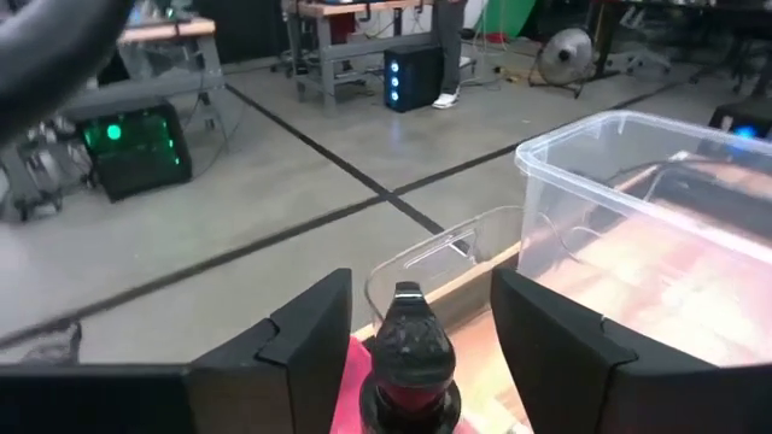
### where's the black cap located at (410, 350) from the tool tip, lateral vertical and depth
Report lengths in cm.
0.4 left, 1.3 down, 1.0 back

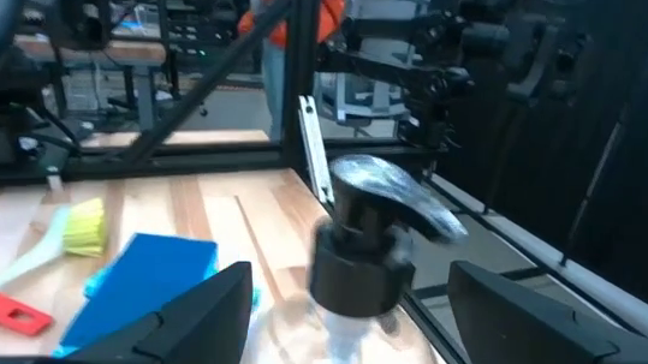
### where's the black pump cap located at (367, 249) from the tool tip, lateral vertical and depth
Report lengths in cm.
0.3 right, 1.0 up, 0.1 back

